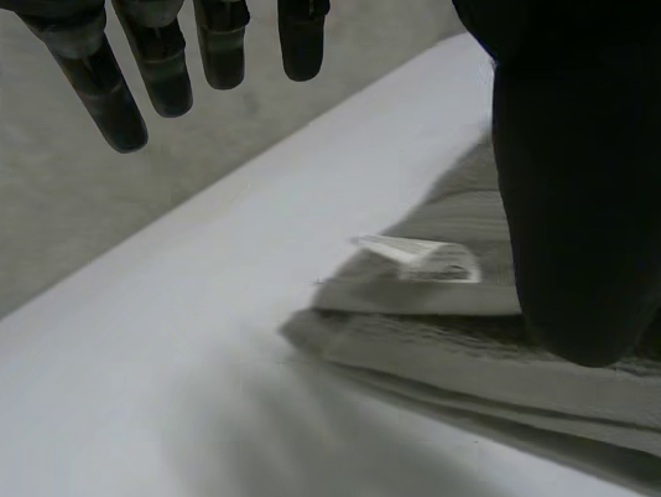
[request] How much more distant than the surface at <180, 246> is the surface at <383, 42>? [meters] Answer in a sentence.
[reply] The depth of the surface at <383, 42> exceeds that of the surface at <180, 246> by 0.307 m.
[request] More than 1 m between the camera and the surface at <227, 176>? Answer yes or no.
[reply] No.
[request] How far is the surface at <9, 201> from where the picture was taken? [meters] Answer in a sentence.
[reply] The estimated depth of the surface at <9, 201> from the camera is 0.583 m.
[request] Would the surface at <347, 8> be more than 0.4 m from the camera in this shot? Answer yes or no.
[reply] Yes.
